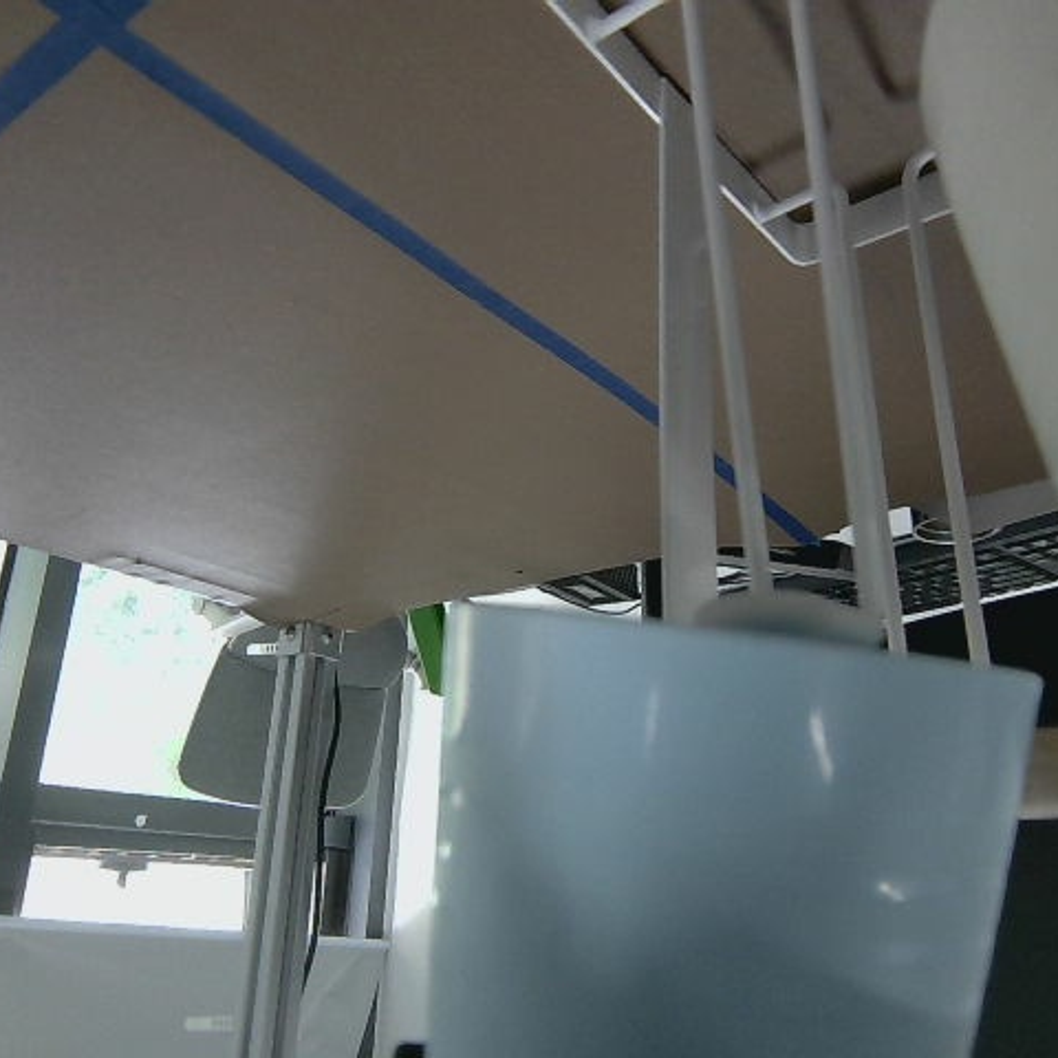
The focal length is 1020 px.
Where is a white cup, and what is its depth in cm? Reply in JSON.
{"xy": [724, 843], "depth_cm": 10.2}
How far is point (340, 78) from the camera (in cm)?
25.2
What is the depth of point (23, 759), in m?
1.82
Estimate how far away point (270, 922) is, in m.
0.66
